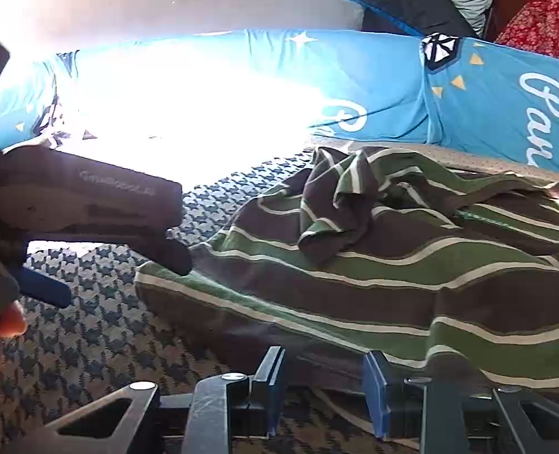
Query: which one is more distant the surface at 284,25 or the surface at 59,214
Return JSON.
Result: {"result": "surface at 284,25"}
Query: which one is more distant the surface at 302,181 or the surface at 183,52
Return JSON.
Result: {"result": "surface at 183,52"}
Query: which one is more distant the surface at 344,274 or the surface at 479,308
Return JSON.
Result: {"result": "surface at 344,274"}
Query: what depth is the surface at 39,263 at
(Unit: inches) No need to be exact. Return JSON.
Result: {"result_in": 13}
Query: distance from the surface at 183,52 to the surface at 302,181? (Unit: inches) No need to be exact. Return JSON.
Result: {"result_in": 15}
